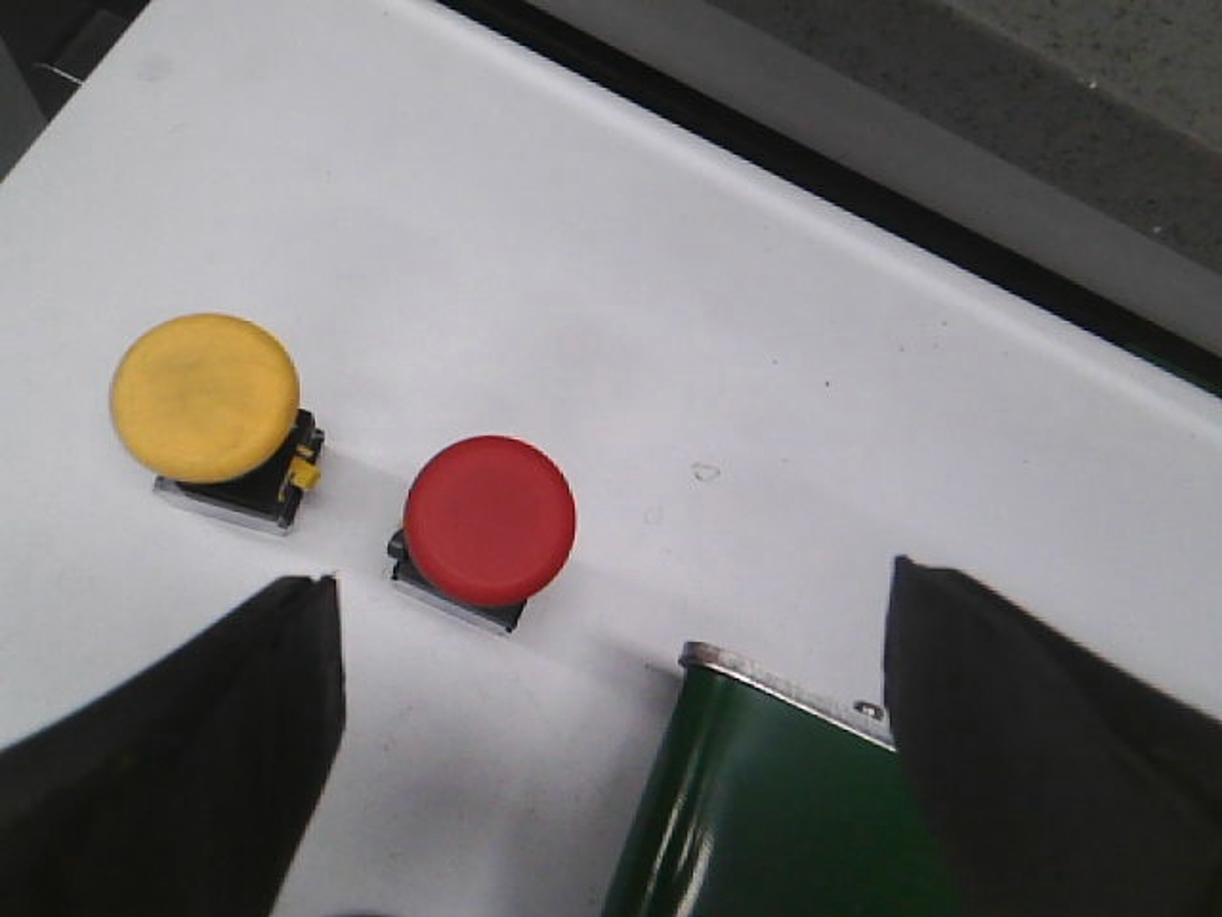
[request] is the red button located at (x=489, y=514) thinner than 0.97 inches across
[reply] no
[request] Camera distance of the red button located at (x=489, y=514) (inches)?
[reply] 8.2 inches
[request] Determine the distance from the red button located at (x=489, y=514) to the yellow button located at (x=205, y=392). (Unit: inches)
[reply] 2.6 inches
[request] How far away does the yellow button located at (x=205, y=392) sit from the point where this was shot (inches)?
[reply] 8.0 inches
